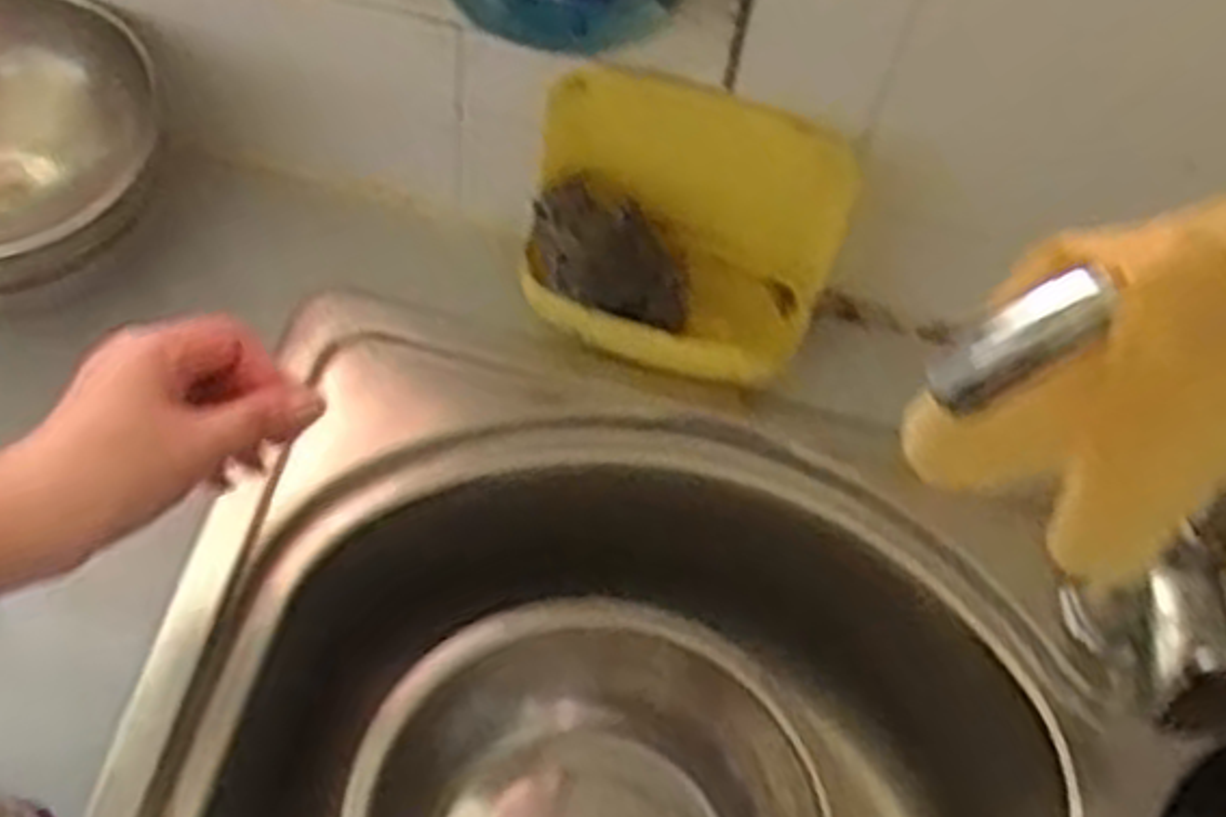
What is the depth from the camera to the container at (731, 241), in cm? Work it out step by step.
Edges: (537, 164), (846, 241)
Actual size across the view ≈ 15.8 cm
Apparent size = √((846 - 537)² + (241 - 164)²) = 318 px
Focal length ≈ 1470 px
Distance = focal length × actual size / apparent size = 1470 × 15.8 / 318 = 73.0 cm
